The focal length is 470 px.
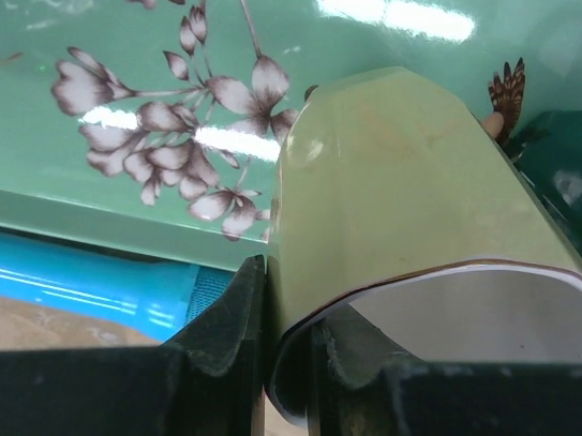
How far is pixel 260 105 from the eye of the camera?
22.2cm

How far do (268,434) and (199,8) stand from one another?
31.1cm

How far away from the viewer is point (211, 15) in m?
0.20

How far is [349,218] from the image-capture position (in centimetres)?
11.1

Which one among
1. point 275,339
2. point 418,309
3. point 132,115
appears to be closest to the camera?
point 275,339

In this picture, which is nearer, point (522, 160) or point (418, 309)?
point (418, 309)

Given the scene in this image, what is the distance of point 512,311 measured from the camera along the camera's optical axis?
0.456 ft

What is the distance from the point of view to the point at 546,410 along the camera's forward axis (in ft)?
0.10

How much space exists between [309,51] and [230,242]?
4.41 inches

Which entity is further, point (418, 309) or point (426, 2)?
point (426, 2)

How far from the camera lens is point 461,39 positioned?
0.21 meters

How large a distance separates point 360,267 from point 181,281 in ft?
0.54

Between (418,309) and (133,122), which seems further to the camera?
(133,122)

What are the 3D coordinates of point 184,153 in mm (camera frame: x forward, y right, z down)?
(234, -54, -33)

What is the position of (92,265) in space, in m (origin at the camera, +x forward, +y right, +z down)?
(0.245, -0.105, 0.025)

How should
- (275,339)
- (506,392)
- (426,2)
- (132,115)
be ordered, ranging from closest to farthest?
(506,392)
(275,339)
(426,2)
(132,115)

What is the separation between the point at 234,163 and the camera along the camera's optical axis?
0.24m

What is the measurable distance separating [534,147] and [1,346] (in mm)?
340

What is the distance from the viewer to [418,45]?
209 millimetres

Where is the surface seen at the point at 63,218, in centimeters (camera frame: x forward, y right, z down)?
(24.7, -12.1, 0.0)

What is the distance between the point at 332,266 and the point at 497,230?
0.04m

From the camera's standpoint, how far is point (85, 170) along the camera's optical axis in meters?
0.24

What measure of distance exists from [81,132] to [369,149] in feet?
0.52
